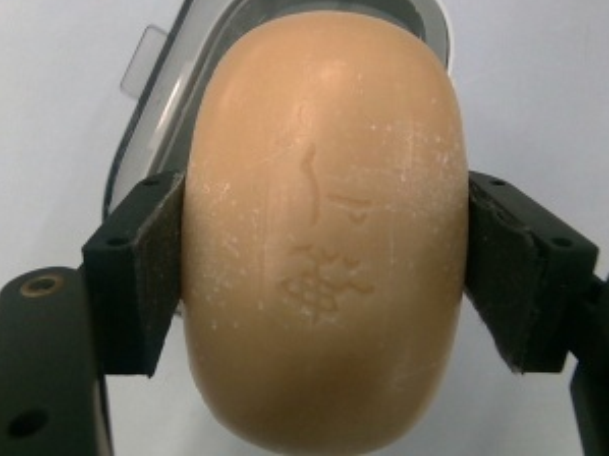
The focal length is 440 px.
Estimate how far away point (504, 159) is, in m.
0.180
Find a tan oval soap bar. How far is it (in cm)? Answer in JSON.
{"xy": [324, 202], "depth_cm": 7.9}
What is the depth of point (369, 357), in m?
0.080
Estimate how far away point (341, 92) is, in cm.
8.2
